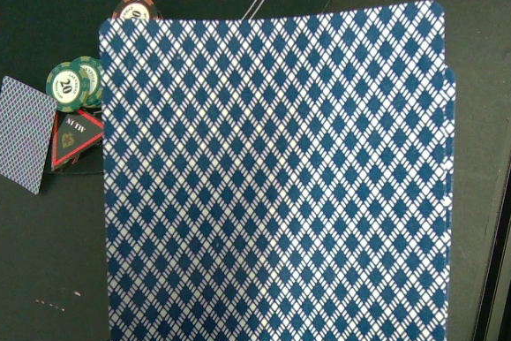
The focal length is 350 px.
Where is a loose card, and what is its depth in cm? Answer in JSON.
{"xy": [21, 132], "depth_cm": 29.5}
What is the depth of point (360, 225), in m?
0.068
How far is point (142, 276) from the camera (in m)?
0.069
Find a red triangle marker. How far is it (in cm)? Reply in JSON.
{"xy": [74, 139], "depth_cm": 28.3}
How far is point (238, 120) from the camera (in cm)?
6.7
